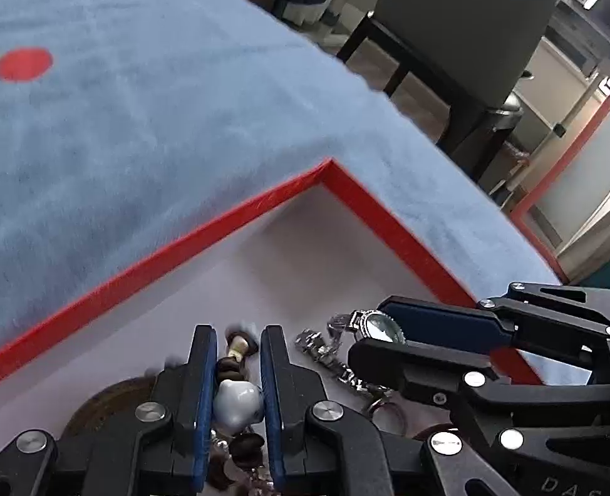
Q: Compute the depth of point column 162, row 265 in camera coordinates.
A: Approximately 13.0 centimetres.
Q: which of point column 328, row 253 and point column 81, row 24 does the camera see from farther away
A: Point column 81, row 24.
Q: What is the direct line distance between point column 162, row 265 and point column 299, row 84?
A: Approximately 22.1 centimetres.
Q: What's the camera's distance to point column 339, row 146?
A: Approximately 26.0 centimetres.
